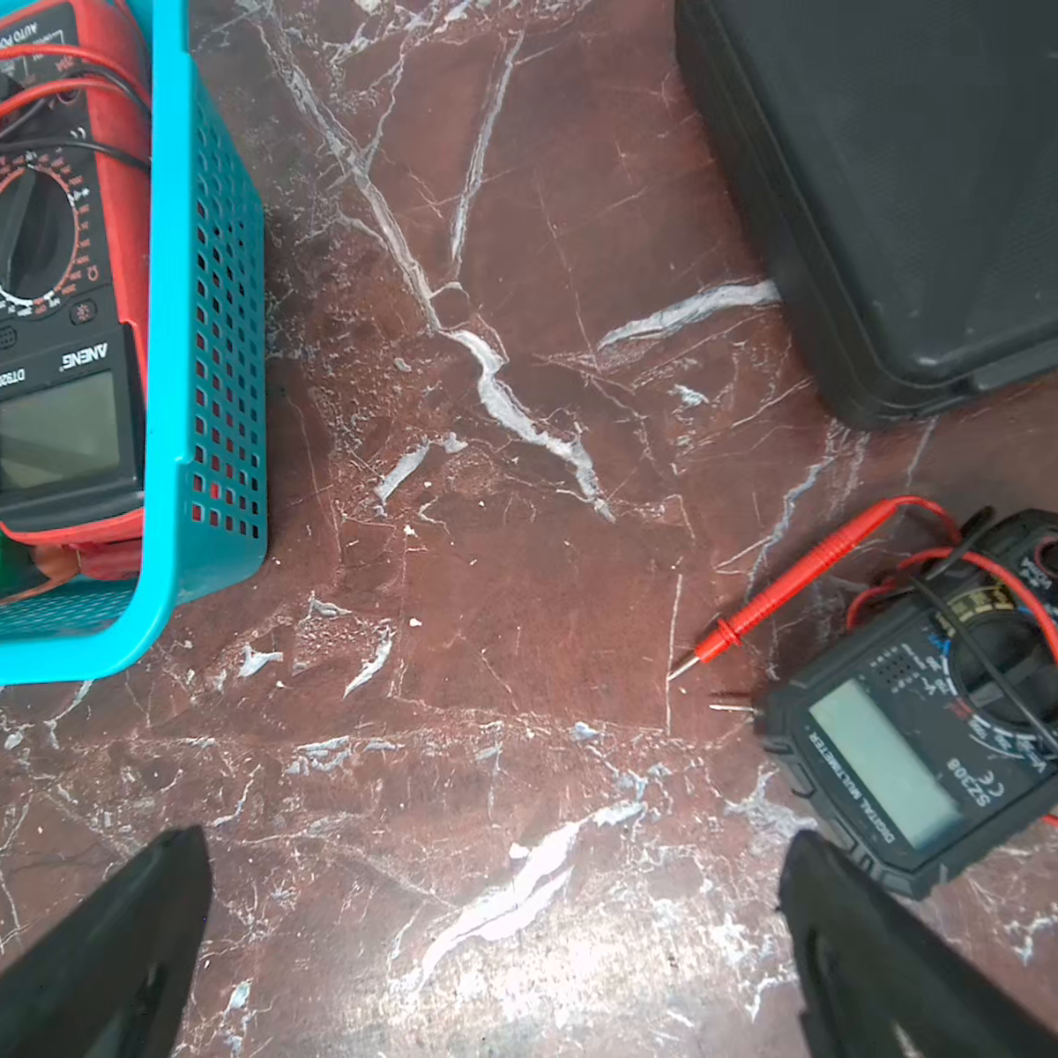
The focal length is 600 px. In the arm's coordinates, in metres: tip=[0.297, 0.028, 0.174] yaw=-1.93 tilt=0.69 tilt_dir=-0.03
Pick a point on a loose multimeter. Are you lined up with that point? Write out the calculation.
Loose multimeter: pixel (973, 707)
Where the gripper would land if lowered straight down: (584, 724)
Error right in the image ≈ 0.123 m
Error up in the image ≈ 0.015 m
Image right, in the arm's axes = (cos(yaw), sin(yaw)) = (cos(-1.93), sin(-1.93)) = (-0.352, -0.936)
Image up, in the arm's axes = (-sin(yaw), cos(yaw)) = (0.936, -0.352)
Move = error right * image right + error up * image up = 0.123 * (-0.352, -0.936) + 0.015 * (0.936, -0.352) = (-0.029, -0.120) m
New position = tip + move = (0.297, 0.028) + (-0.029, -0.120) = (0.268, -0.092) m
Length of the move = sqrt((-0.029)^2 + (-0.120)^2) = 0.123 m
Lined up (within 0.02 m)? 0.123 >= 0.02, so no
